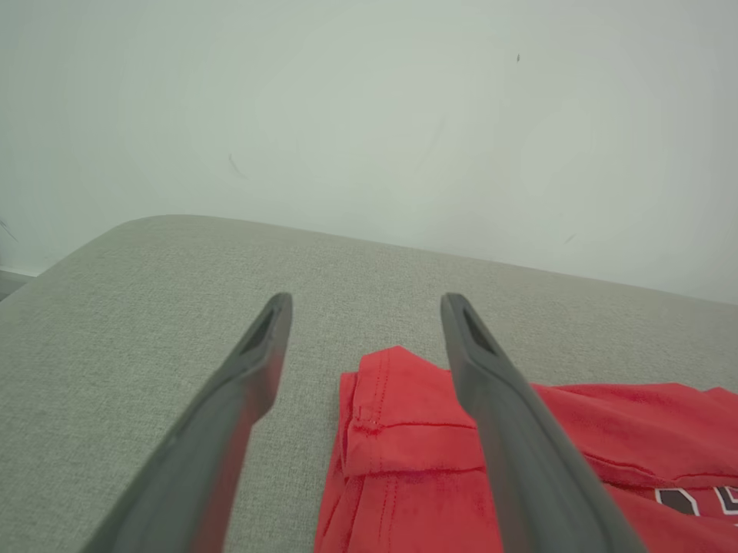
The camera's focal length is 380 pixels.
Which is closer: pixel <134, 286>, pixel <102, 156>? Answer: pixel <134, 286>
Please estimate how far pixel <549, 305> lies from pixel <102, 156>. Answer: 0.679 m
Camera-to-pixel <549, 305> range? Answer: 0.381 m
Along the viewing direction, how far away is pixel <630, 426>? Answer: 0.226 m
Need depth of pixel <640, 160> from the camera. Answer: 0.558 m
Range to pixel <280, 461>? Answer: 0.201 m
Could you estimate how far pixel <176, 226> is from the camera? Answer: 0.420 m
